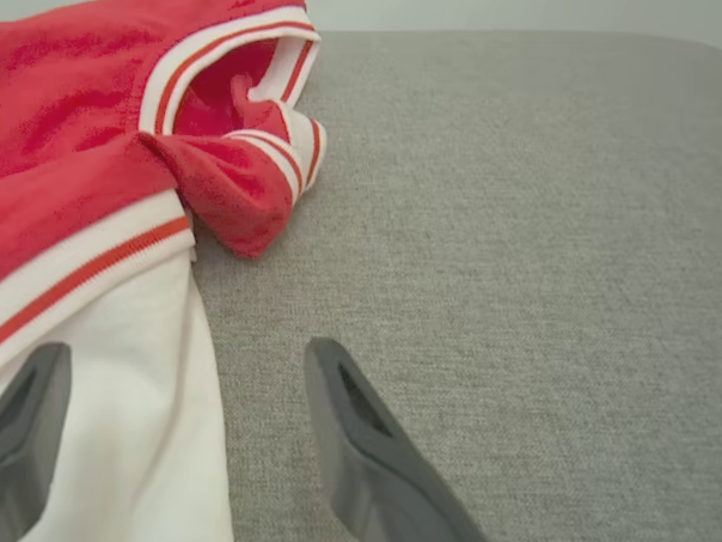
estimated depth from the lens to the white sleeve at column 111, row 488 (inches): 4.9
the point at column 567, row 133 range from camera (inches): 11.9
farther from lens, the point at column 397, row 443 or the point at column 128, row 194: point at column 128, row 194
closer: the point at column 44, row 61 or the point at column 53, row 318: point at column 53, row 318
